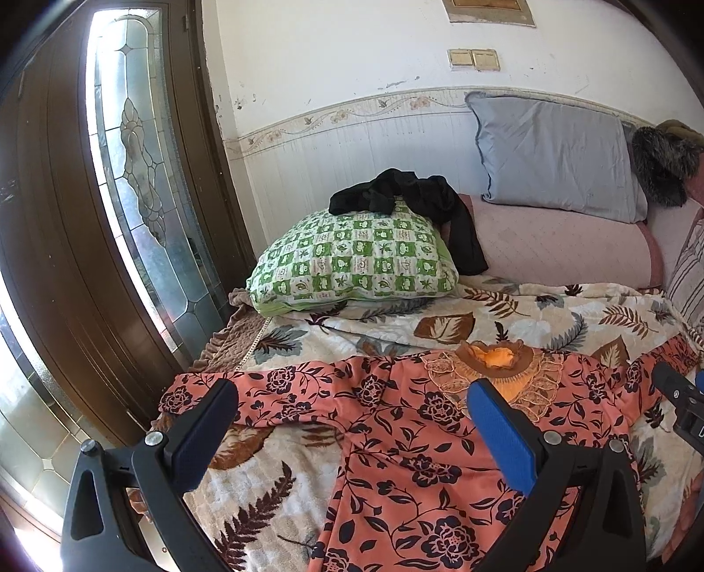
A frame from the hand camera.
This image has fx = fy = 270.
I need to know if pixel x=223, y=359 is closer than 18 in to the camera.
no

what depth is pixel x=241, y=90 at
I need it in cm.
roughly 84.6 cm

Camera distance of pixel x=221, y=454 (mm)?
roughly 357 mm

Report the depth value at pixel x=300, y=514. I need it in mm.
roughly 270 mm

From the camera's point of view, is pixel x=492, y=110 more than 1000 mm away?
no

